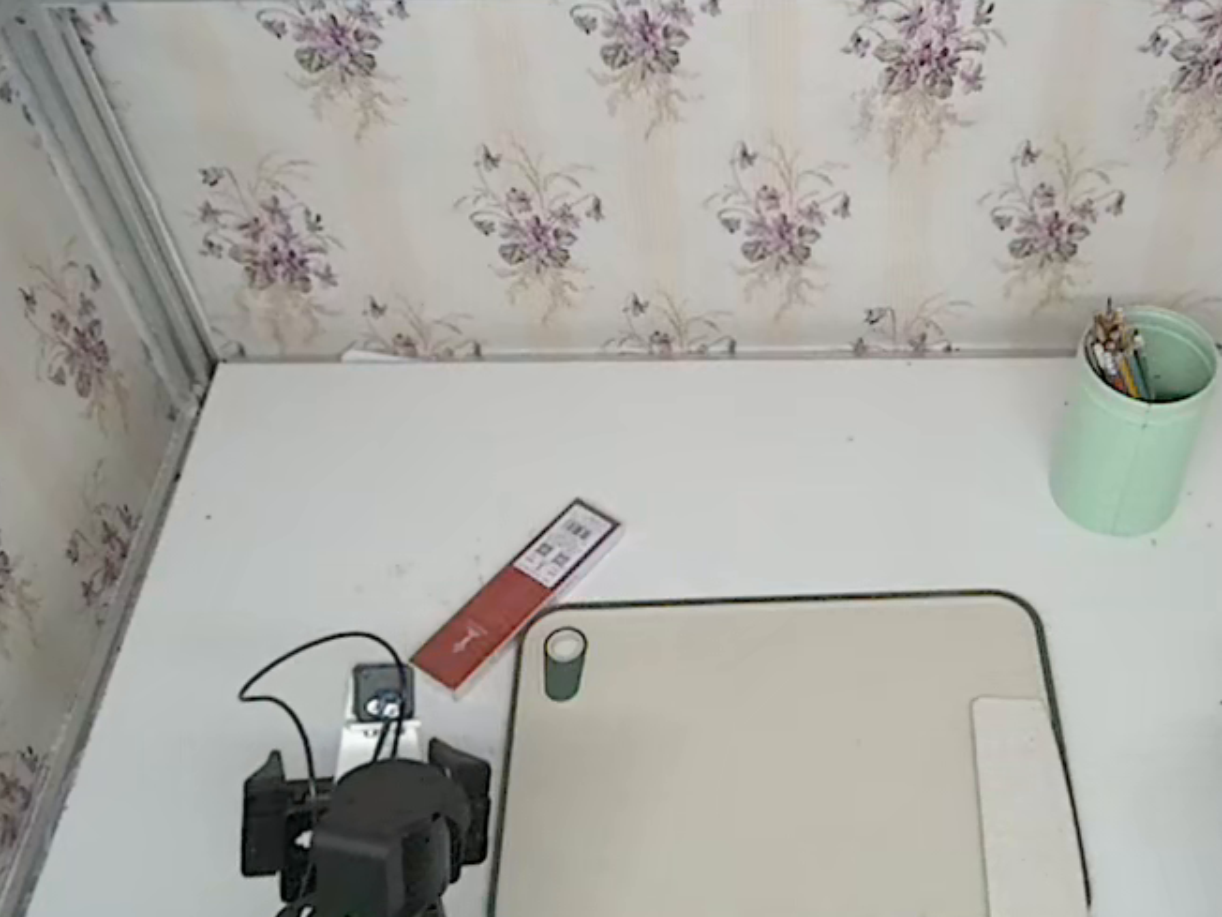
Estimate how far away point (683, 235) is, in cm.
117.4
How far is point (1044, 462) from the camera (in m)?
1.16
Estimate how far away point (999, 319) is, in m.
1.24
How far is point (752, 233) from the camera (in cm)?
118.1
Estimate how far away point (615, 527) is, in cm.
109.8
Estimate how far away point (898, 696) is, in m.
1.00
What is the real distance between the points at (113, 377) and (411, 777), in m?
0.63
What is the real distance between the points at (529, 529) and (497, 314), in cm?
23.6
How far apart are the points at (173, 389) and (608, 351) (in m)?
0.39
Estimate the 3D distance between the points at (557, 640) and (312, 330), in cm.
42.4
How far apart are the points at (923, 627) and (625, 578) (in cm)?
24.1
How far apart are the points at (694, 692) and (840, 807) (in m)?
0.14
